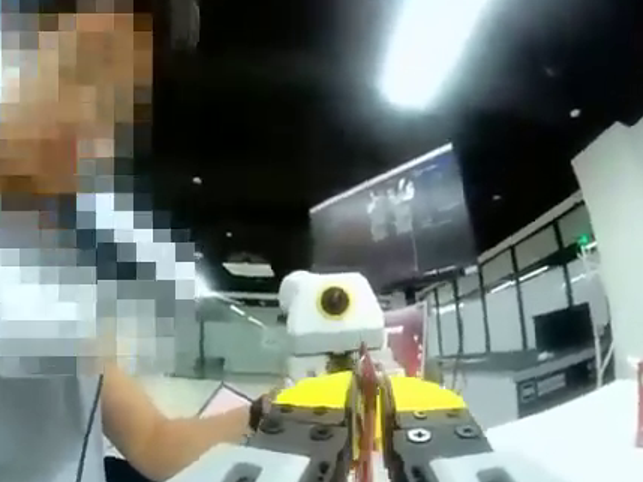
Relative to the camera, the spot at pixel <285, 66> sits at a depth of 1.8 m.
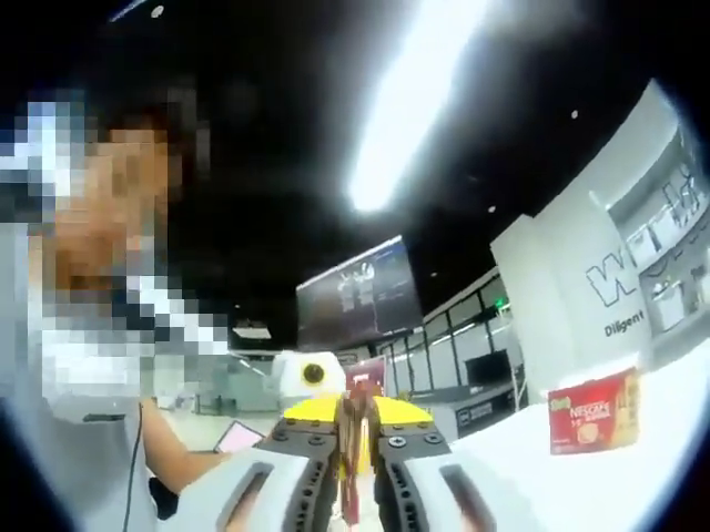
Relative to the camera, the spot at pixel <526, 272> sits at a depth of 2.2 m.
